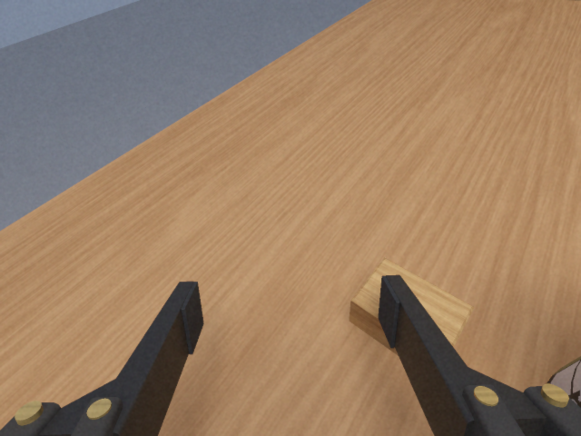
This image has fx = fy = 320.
**Question:** Teleop check: in the wrist view, should I jog up or down to line up with the spot at (573,300), and how far? Round it.
**Answer:** Offset is 2cm down.

**Question:** Which one's closer to my fingers, the spot at (386,344) or the spot at (65,361)?
**Answer:** That would be the spot at (386,344).

**Question:** Would a move to the left bring the gripper in line with the block? (yes/no)
**Answer:** no

**Question:** right of the claw: the spot at (573,300)? (yes/no)
**Answer:** yes

**Question:** depth of the block
Round it.
**Answer:** It's roughly 14cm from the lens.

